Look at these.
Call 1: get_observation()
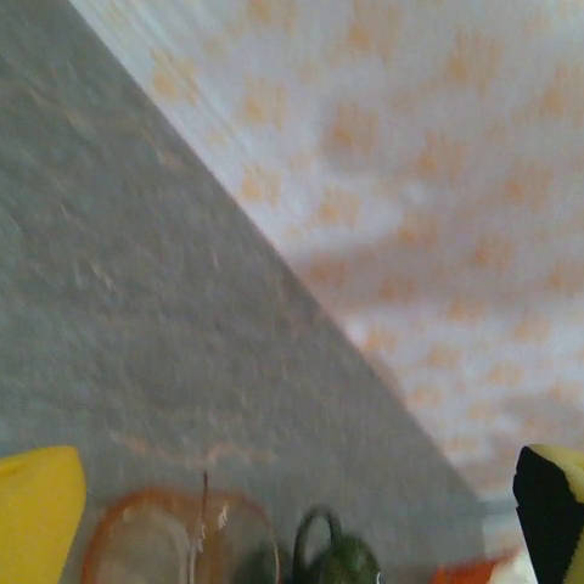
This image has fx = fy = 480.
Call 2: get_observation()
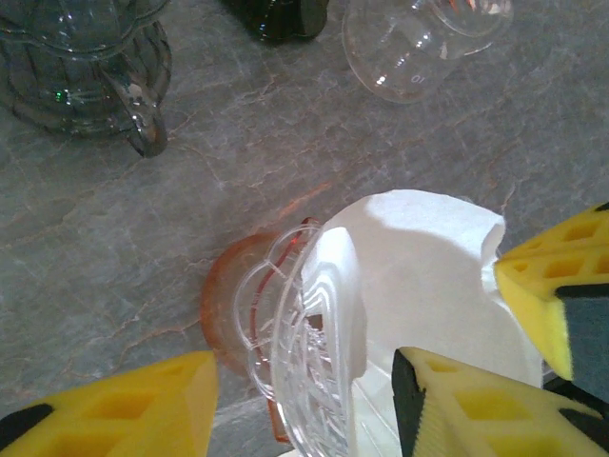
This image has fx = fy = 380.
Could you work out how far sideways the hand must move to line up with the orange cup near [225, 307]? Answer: left: 5.7 centimetres
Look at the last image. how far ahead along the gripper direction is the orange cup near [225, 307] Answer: 14.7 centimetres
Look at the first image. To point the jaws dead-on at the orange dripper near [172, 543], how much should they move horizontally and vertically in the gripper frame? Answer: left: 9.1 centimetres / down: 23.7 centimetres
